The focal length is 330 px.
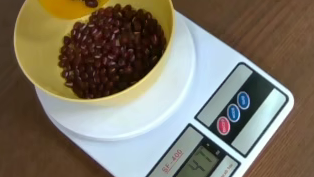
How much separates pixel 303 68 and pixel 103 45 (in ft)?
0.607

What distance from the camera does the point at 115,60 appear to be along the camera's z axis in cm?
27.8

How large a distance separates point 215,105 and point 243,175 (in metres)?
0.066

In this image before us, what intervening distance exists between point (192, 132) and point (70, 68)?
116mm

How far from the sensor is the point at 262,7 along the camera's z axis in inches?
13.03

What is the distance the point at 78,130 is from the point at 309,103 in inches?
8.11

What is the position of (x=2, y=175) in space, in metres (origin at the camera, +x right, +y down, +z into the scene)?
(-0.140, 0.081, 0.317)

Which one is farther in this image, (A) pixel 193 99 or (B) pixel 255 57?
(B) pixel 255 57

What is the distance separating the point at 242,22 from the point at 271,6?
0.036 meters

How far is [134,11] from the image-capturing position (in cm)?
29.7

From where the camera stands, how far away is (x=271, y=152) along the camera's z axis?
275 millimetres

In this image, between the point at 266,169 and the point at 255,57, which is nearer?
the point at 266,169

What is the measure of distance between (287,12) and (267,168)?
0.530ft

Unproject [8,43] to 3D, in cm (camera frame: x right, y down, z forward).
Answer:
(-15.1, -4.5, 37.1)

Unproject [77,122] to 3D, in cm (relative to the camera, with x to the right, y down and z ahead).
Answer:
(-6.4, 2.9, 28.0)

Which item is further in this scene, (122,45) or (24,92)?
(24,92)

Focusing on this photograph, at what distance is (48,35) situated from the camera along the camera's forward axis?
291 mm

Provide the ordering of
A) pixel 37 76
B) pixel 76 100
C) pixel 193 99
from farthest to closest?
pixel 193 99
pixel 37 76
pixel 76 100

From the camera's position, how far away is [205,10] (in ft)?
1.121

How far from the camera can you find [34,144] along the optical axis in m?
0.322

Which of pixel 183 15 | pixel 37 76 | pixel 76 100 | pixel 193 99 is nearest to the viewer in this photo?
pixel 76 100

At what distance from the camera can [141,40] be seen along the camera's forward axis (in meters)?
0.283

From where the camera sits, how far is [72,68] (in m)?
0.290
